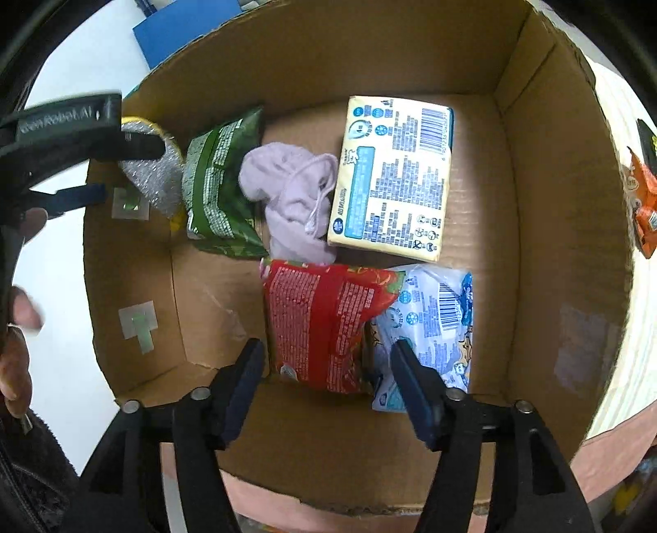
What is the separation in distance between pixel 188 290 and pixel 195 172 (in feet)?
0.41

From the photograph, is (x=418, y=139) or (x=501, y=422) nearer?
(x=501, y=422)

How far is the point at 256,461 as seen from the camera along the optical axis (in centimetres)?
11.5

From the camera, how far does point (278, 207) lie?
145 millimetres

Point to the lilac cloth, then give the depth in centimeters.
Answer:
[291,192], 14.2 centimeters

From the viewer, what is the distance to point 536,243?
0.387 ft

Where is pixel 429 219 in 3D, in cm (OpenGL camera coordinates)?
(5.0, 2.9, -11.5)

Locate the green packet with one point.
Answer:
(221, 184)

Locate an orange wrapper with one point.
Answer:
[640, 197]

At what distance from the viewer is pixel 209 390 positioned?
0.240 feet

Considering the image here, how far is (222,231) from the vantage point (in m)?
0.16

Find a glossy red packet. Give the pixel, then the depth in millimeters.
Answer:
(324,323), 131 millimeters

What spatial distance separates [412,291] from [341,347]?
0.05m

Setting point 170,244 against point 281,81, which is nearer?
point 281,81

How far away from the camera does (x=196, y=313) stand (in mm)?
227

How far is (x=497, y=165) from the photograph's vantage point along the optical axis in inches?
5.31

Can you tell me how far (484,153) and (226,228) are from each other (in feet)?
0.61

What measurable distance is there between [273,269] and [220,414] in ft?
0.30

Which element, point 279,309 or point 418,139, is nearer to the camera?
point 418,139

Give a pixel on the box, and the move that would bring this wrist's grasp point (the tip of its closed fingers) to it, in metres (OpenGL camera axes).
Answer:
(534, 204), offset (0.131, 0.083, 0.014)

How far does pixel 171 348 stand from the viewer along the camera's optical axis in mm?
226

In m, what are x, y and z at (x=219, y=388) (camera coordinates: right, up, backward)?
(-0.037, -0.038, -0.077)
